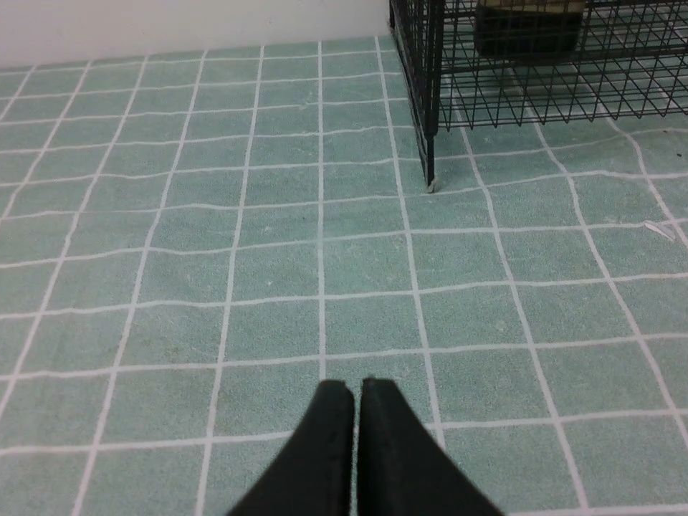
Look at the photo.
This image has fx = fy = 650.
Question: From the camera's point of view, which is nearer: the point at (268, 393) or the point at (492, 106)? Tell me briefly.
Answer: The point at (268, 393) is closer.

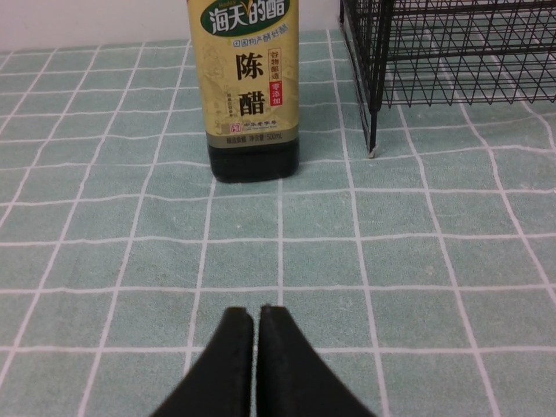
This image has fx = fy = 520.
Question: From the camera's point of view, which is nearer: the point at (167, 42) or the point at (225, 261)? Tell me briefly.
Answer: The point at (225, 261) is closer.

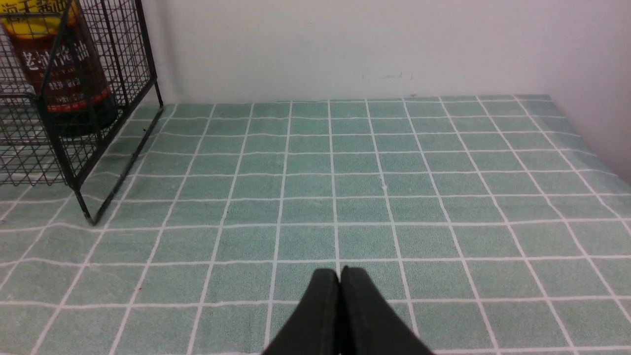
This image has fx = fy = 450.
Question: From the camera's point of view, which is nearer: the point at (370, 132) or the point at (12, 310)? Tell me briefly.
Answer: The point at (12, 310) is closer.

